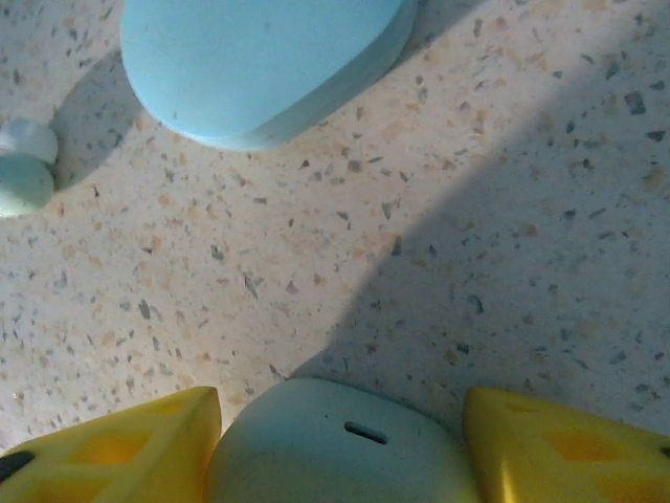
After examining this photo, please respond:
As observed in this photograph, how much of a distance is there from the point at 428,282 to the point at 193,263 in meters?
0.059

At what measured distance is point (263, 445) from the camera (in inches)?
3.03

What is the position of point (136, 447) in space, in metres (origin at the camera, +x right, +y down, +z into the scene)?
(-0.034, 0.033, 0.070)

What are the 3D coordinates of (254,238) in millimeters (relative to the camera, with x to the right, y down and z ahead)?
(-20, -4, 101)

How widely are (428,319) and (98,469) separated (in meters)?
0.068

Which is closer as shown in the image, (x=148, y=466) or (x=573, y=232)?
(x=148, y=466)

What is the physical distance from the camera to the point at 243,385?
10.5 cm

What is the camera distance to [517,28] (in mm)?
86

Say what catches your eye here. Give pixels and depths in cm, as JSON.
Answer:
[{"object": "earbuds", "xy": [18, 168], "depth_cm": 10.1}]

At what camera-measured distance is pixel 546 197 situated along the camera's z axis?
8.7 centimetres

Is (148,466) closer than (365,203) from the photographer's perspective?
Yes

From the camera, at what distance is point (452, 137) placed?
0.090 meters

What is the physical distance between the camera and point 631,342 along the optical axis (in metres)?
0.086

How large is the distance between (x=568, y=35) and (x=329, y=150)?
0.055m

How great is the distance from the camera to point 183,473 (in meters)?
0.073

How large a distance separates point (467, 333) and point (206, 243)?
0.220 ft

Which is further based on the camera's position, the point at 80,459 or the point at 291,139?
the point at 291,139

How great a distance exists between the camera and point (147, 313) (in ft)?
0.359
